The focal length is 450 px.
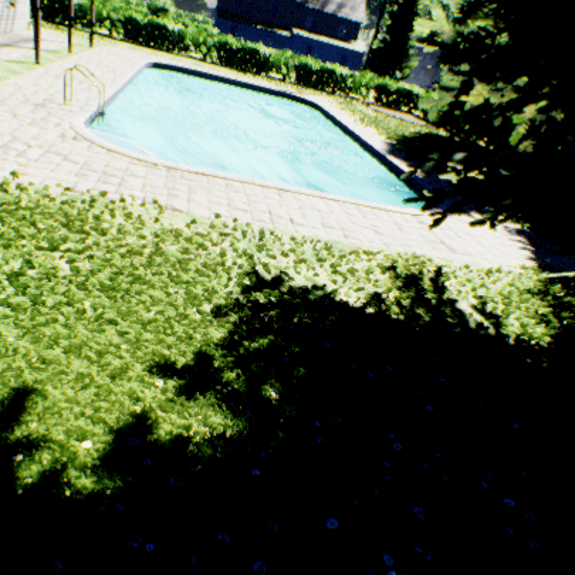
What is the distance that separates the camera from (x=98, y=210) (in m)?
6.88

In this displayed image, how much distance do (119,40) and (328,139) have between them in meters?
18.1

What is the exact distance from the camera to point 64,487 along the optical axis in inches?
116

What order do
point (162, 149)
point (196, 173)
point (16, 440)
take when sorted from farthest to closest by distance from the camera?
point (162, 149)
point (196, 173)
point (16, 440)

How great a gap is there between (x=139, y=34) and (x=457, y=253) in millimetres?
31052

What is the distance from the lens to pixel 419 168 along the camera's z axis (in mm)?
6443

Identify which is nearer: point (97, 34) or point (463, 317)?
point (463, 317)

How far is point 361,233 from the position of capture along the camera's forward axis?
29.6 feet

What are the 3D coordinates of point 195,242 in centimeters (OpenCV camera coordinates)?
(-137, -67, 668)

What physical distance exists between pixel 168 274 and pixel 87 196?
271 cm

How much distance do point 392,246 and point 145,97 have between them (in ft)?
71.2

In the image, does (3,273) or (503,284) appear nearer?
(3,273)

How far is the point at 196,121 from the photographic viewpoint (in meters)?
28.0

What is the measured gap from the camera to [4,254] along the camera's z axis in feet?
16.9

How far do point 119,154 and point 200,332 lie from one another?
6.28 metres

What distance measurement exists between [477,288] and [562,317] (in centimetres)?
144

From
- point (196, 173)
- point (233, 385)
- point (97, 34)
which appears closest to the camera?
point (233, 385)

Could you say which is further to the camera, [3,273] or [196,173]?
[196,173]

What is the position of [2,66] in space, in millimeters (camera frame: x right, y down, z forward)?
(-9111, -7063, 14359)

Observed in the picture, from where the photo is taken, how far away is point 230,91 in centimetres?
2750

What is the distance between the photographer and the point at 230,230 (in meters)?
7.51

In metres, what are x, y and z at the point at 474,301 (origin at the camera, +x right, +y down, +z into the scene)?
(3.05, 0.24, 7.53)

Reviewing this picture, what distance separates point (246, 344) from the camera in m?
4.83
